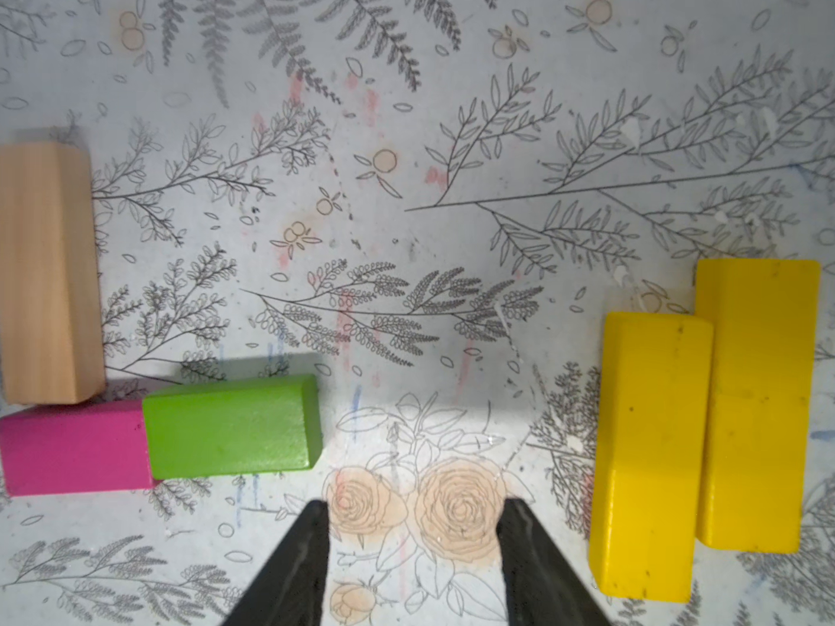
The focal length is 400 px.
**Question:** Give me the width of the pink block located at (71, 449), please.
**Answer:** 3.0 cm

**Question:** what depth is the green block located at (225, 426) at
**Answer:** 14.4 cm

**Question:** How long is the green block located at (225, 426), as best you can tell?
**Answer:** 6.3 cm

